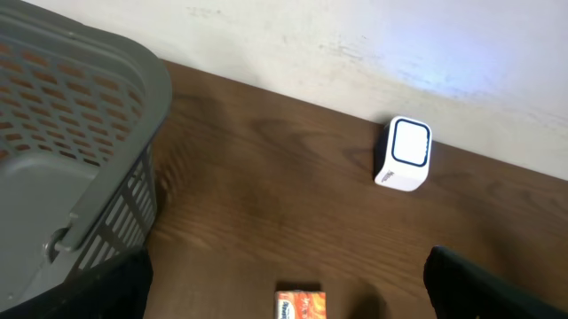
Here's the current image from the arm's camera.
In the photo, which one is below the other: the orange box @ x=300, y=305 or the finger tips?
the orange box @ x=300, y=305
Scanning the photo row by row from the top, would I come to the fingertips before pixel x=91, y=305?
yep
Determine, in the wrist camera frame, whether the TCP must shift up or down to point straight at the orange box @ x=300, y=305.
down
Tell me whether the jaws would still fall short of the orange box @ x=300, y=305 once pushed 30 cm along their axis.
nope
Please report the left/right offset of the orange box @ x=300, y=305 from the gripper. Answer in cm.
2.0 cm to the right
